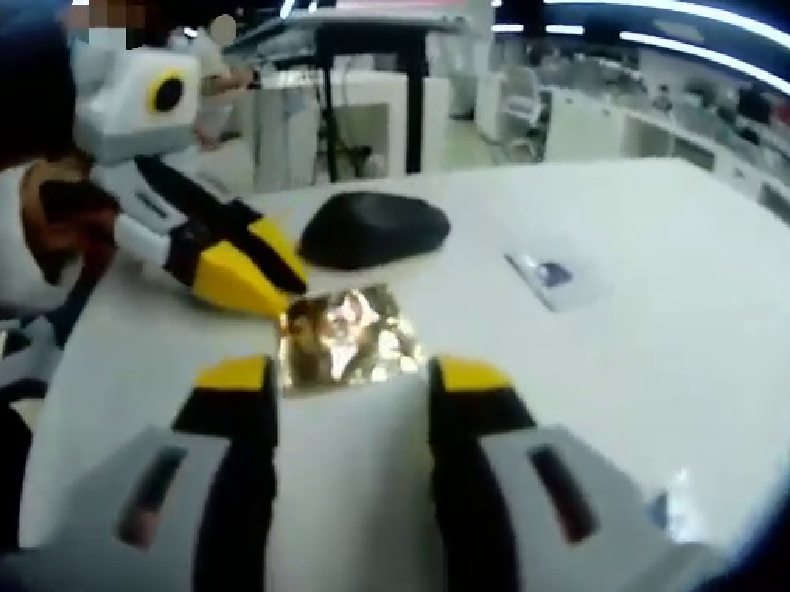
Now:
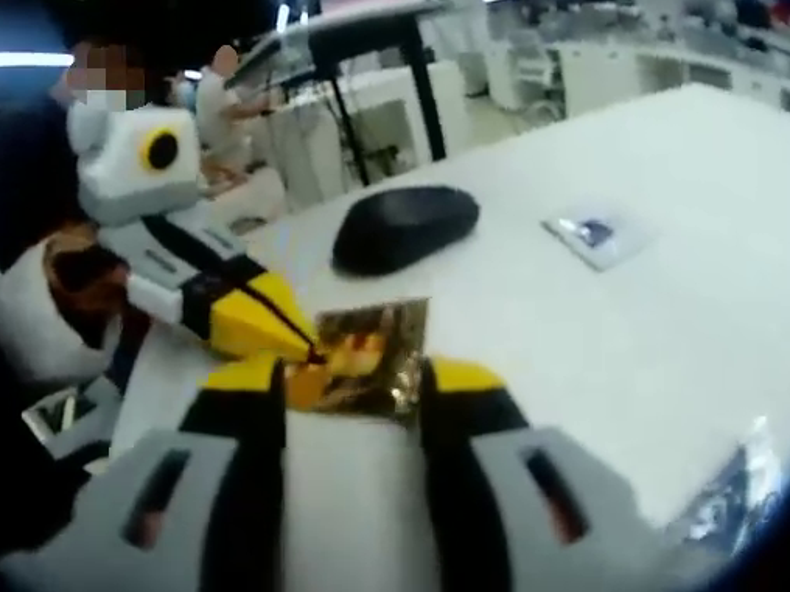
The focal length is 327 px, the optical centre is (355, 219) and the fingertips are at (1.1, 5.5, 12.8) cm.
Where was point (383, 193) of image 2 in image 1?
[361, 192]
